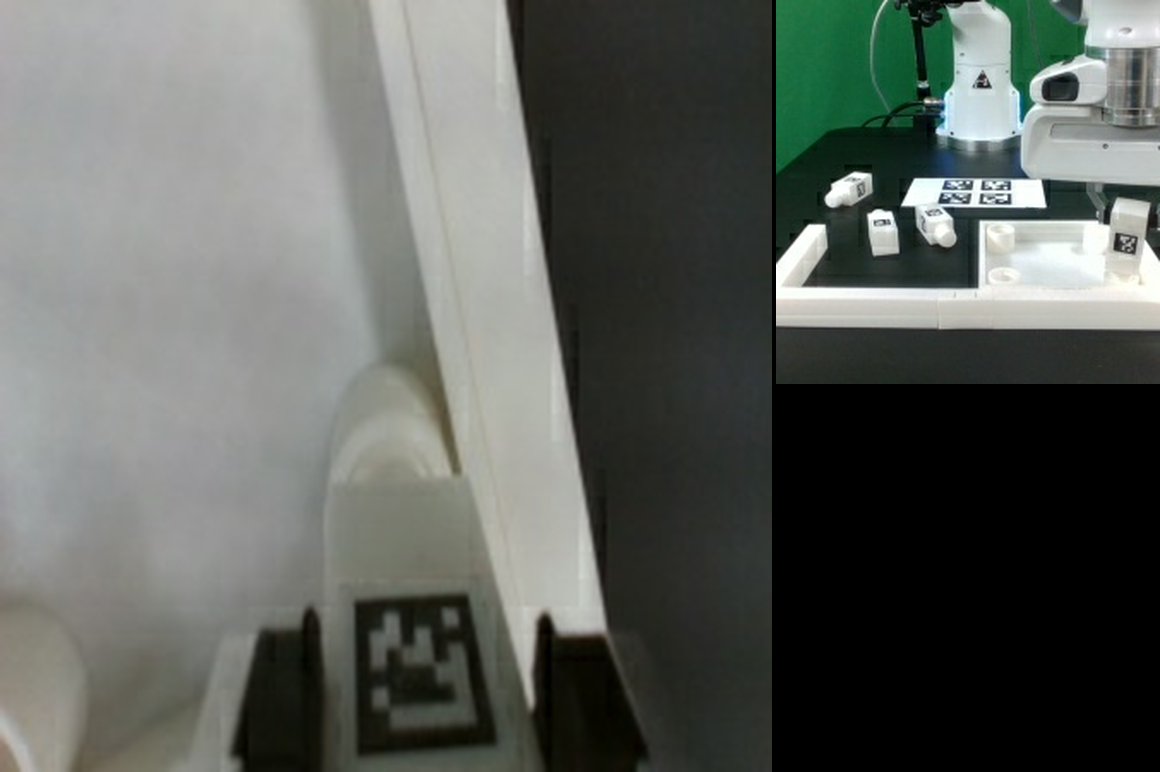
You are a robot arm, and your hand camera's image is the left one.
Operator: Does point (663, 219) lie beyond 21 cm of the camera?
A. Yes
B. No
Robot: B
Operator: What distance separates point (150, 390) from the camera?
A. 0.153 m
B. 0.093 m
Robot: A
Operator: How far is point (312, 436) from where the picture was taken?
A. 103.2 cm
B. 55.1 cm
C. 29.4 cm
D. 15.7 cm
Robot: D
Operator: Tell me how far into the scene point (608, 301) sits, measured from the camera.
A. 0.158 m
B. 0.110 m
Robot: A
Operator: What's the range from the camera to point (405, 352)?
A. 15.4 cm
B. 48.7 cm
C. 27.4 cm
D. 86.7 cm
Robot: A
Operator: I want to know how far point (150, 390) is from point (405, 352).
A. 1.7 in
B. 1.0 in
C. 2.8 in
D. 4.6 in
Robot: C
